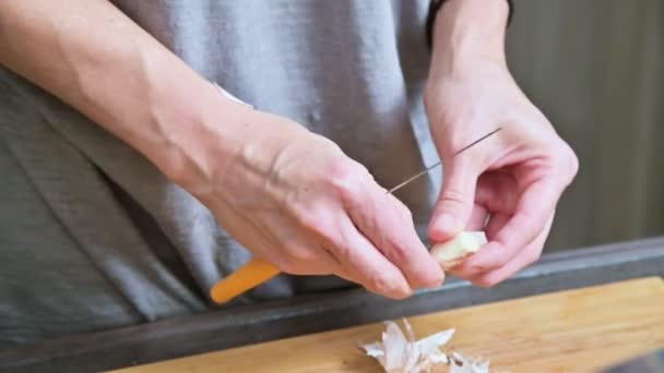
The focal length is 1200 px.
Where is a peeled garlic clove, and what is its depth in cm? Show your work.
Location: (458, 248)
Endpoints: (436, 259), (485, 235)
Apparent span = sqrt((485 - 436)**2 + (259 - 235)**2) = 55 px
Physical span ~ 3.0 cm
Distance = focal length * physical span / apparent span = 1200 * 3.0 / 55 = 65.5 cm
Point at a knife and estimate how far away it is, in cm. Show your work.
Location: (267, 268)
Endpoints: (210, 290), (500, 129)
Apparent span = sqrt((500 - 210)**2 + (290 - 129)**2) = 332 px
Physical span ~ 18.7 cm
Distance = focal length * physical span / apparent span = 1200 * 18.7 / 332 = 67.6 cm
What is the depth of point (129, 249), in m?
0.718
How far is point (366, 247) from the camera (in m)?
0.617
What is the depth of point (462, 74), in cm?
71.2
